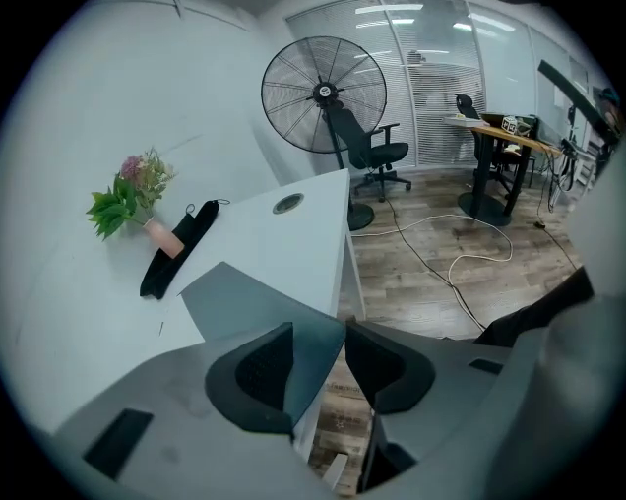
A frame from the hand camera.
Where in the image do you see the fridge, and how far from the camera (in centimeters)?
fridge not found

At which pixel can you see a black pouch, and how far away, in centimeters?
(199, 229), 37 cm

